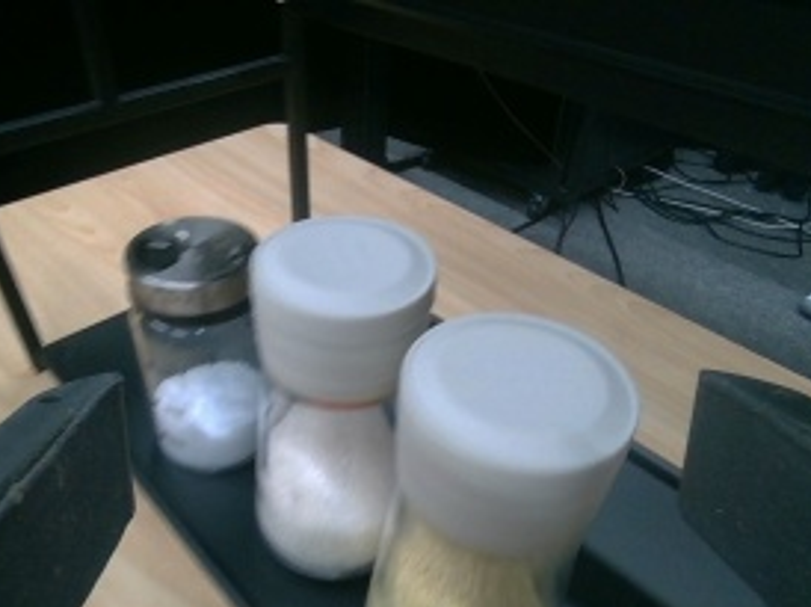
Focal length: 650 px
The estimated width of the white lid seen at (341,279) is 4.5 centimetres.
